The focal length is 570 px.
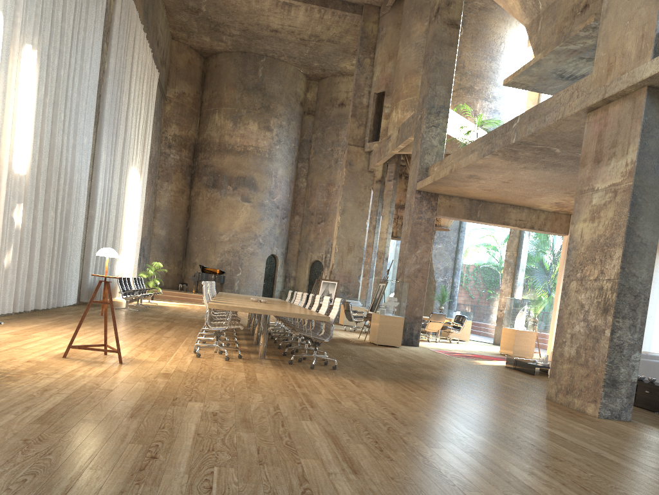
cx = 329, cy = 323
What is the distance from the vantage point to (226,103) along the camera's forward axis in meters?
26.2

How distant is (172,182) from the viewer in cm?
2637

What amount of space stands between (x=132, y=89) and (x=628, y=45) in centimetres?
1470

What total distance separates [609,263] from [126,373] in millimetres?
5647

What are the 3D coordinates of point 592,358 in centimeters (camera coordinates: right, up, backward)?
(319, -41, -687)

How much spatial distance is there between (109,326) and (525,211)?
1038cm

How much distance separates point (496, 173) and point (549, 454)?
8015 millimetres

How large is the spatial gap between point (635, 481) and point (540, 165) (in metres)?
7.62

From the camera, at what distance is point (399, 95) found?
1805cm

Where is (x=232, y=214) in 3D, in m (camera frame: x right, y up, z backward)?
(-4.54, 5.08, -26.35)

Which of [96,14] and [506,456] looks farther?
[96,14]

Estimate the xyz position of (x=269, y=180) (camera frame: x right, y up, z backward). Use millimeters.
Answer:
(-2817, 6771, -26763)

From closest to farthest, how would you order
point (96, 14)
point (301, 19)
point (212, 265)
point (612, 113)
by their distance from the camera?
1. point (612, 113)
2. point (96, 14)
3. point (301, 19)
4. point (212, 265)

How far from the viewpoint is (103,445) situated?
3.41 metres

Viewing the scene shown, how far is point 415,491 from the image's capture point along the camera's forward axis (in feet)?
10.7

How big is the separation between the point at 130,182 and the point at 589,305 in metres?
15.8

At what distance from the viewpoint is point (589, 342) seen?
6.96m

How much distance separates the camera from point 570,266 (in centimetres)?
751

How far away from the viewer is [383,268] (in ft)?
66.2

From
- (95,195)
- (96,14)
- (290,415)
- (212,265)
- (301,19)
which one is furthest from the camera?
(212,265)

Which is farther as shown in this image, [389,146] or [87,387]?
[389,146]

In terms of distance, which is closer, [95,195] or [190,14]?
[95,195]

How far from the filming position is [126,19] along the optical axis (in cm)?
1550
